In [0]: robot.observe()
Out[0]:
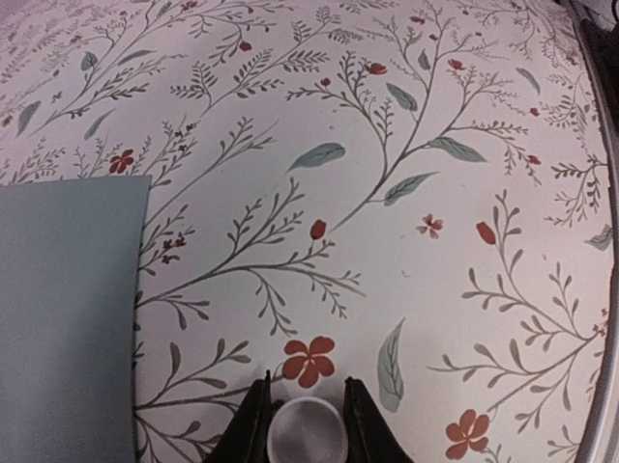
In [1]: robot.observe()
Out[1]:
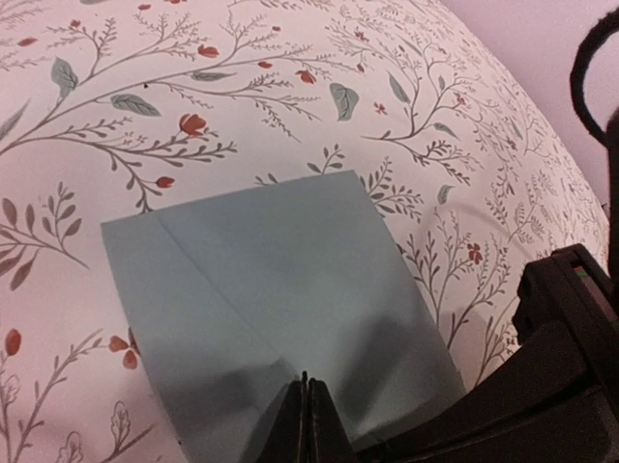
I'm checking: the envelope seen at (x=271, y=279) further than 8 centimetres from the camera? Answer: Yes.
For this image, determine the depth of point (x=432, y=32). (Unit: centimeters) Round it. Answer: 33
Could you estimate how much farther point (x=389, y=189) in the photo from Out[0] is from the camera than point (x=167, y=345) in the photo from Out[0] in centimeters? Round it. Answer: 3
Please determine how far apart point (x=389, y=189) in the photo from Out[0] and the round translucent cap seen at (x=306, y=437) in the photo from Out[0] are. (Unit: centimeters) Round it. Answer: 10
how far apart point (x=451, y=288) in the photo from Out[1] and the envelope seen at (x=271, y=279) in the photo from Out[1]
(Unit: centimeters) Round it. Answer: 9
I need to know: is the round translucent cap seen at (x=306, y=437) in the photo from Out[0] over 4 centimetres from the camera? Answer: Yes.
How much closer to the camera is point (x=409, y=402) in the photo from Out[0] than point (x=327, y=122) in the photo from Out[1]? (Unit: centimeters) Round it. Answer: 7
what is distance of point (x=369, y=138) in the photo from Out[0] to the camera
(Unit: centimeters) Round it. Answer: 14
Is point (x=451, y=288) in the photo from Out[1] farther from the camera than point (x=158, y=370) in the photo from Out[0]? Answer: Yes.
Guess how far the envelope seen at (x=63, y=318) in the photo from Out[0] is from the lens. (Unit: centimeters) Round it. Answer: 10
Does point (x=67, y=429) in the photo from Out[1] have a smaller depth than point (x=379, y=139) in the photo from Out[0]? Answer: Yes.
